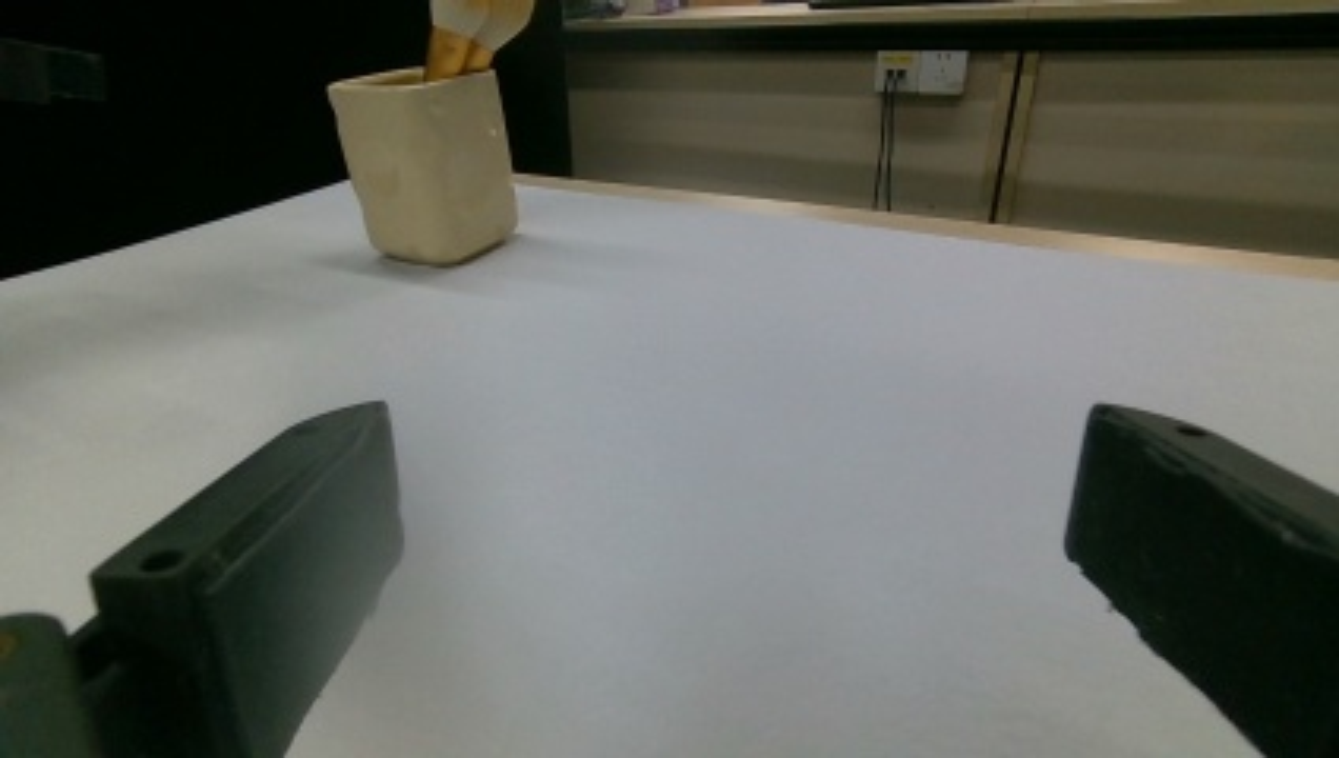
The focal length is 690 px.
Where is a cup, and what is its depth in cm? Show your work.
Position in the image: (421, 127)
Edges: (352, 179), (505, 153)
Apparent span = √((505 - 352)² + (179 - 153)²) = 155 px
Actual span ≈ 9.3 cm
Distance from the camera = focal length · actual span / apparent span = 690 · 9.3 / 155 = 41.4 cm
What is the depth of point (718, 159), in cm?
164.9
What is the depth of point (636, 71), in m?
1.640
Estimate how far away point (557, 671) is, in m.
0.173
